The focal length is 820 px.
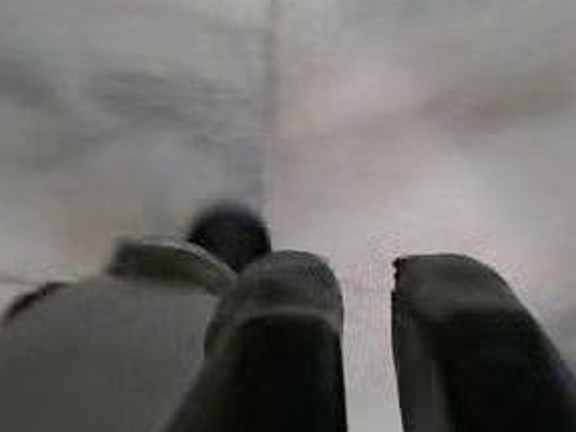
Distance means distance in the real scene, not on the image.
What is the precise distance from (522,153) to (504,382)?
594mm

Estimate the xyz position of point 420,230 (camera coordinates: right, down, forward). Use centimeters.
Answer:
(10.4, 1.1, 63.5)

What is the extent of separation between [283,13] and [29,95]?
199 millimetres

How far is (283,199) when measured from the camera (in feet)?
2.062

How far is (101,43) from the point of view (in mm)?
610

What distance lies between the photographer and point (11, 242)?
2.055 feet

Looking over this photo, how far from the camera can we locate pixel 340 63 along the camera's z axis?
2.027ft

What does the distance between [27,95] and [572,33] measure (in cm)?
42.0

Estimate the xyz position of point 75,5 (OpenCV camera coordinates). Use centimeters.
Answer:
(-15.7, -15.5, 60.7)

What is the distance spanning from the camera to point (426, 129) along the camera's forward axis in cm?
62.6

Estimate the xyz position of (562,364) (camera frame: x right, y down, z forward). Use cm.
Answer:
(2.4, 1.3, 6.9)

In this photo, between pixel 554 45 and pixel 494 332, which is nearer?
pixel 494 332

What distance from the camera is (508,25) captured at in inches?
24.38

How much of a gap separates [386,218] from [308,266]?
55.1cm

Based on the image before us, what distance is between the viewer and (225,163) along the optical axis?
62.4 centimetres

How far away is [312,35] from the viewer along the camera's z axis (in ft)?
2.015

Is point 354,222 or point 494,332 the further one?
point 354,222

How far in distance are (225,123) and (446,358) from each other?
560mm

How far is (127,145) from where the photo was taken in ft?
2.034

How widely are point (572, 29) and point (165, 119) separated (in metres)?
0.323
